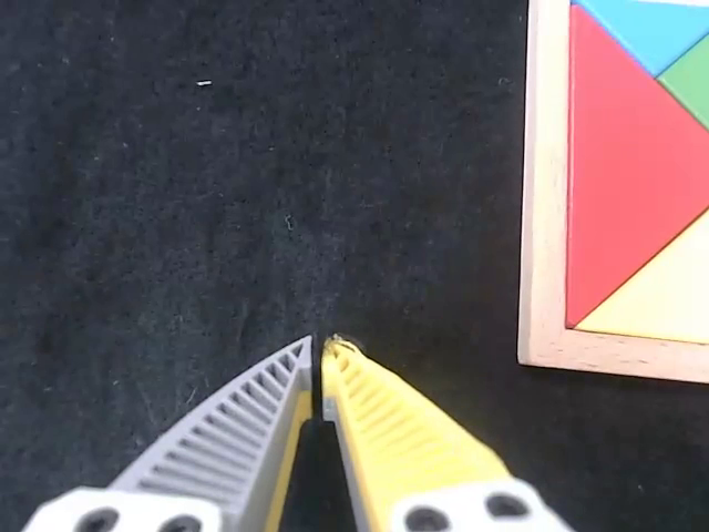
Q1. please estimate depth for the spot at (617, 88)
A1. about 14.2 cm

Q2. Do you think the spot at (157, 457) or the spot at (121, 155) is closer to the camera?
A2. the spot at (157, 457)

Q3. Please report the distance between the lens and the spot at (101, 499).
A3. about 7.1 cm

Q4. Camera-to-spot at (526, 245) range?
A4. about 13.8 cm

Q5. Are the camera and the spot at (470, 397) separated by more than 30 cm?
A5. no

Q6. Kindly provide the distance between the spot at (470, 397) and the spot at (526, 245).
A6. about 4.4 cm

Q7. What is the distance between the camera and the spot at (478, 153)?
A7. about 14.2 cm

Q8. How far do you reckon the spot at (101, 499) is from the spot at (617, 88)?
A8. about 15.5 cm

